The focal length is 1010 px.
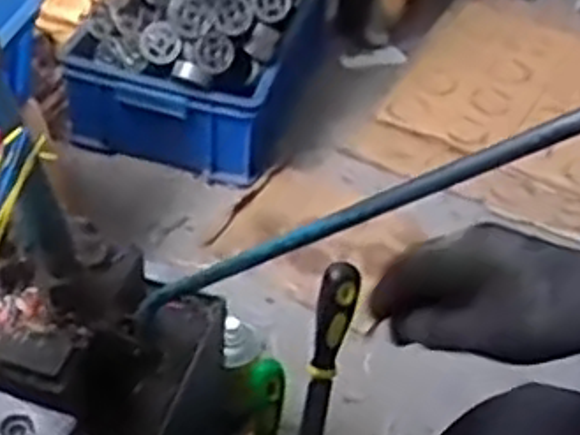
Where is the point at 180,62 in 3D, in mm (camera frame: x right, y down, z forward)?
(-142, -200, 1319)

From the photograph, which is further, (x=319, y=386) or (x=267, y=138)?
(x=267, y=138)

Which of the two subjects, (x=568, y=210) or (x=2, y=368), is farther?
(x=568, y=210)

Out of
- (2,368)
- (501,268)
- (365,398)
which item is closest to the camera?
(501,268)

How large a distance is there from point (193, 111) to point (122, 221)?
17.4 centimetres

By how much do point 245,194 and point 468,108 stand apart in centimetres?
39.2

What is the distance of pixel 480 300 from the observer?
588 millimetres

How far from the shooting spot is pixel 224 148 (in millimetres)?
1400

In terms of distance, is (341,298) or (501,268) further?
(341,298)

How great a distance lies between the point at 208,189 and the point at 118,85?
0.188 m

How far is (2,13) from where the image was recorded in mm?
1133

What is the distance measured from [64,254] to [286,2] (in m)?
0.735

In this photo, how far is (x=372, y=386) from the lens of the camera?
1168 mm

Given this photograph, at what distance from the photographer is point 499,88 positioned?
1.640m

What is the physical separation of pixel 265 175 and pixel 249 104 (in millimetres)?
130

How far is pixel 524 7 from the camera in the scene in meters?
1.894

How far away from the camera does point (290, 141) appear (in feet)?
4.693

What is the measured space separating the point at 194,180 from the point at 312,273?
25.1 centimetres

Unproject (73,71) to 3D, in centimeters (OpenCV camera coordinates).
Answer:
(-30.3, -20.4, 141.0)

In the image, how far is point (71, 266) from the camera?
72.9 cm

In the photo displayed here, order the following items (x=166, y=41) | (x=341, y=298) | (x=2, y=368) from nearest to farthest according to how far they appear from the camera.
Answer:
(x=2, y=368) → (x=341, y=298) → (x=166, y=41)

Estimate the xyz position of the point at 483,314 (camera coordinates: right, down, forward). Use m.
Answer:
(0.111, 0.056, 0.590)

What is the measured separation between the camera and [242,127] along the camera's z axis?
4.463 feet
